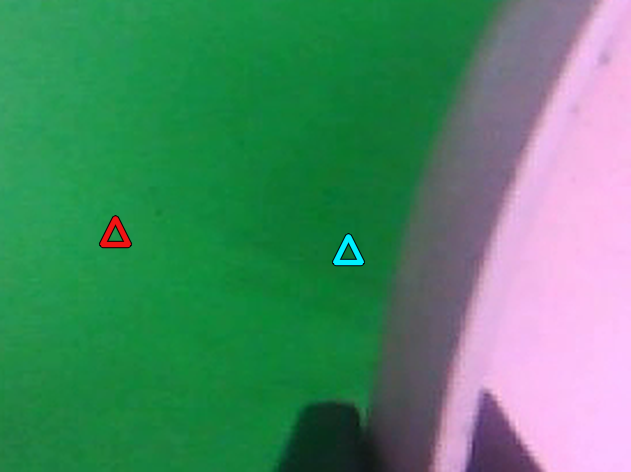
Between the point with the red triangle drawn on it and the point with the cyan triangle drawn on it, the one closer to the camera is the point with the red triangle drawn on it.
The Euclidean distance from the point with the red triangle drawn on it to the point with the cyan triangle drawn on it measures 5.9 cm.
